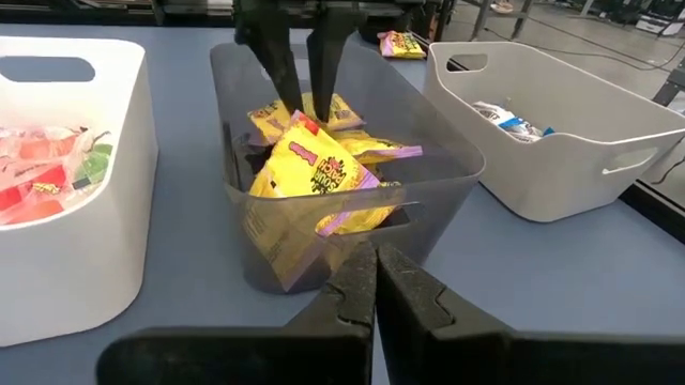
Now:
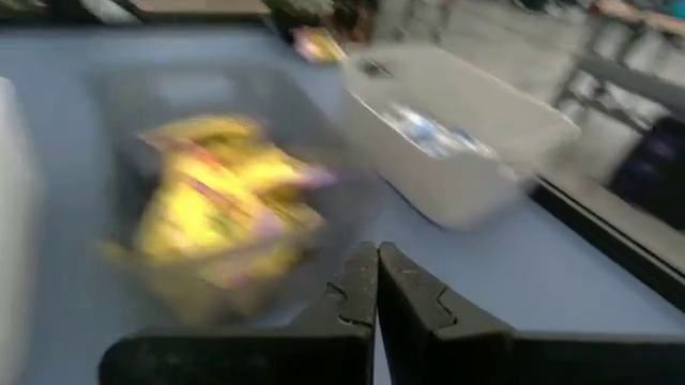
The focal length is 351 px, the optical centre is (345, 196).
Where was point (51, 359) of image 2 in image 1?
[165, 287]
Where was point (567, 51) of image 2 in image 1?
[662, 68]
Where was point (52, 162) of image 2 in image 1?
[165, 128]
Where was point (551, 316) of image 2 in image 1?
[654, 322]
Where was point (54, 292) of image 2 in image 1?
[166, 233]
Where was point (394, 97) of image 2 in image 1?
[478, 92]
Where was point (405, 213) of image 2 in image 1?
[486, 203]
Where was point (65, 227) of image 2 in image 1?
[175, 181]
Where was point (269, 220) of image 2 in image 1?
[368, 181]
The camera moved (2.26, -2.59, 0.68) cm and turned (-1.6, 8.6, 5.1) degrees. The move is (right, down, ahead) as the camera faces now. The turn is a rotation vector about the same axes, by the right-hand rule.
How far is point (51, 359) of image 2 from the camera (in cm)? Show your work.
In image 1: (165, 287)
Lens distortion: small
With the camera's turn undone = (165, 287) rotated by (1.6, -8.6, -5.1) degrees = (104, 304)
Shift in y = 304 - 359 = -55 px
Pixels from centre = 304 - 196 = 108 px
Depth = (focal length · move down - pixels from centre · move ahead) / shift = (351 · (-2.59) - 108 · 0.68) / (-55) = (-909.09 - 73.44) / (-55) = -982.53 / (-55) = 17.9 cm
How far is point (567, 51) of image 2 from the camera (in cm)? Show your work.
In image 1: (662, 68)
Lens distortion: small
With the camera's turn undone = (662, 68) rotated by (1.6, -8.6, -5.1) degrees = (569, 49)
Shift in x = 569 - 567 = 2 px, too small to triangulate
Estimated depth ≈ 365.5 cm
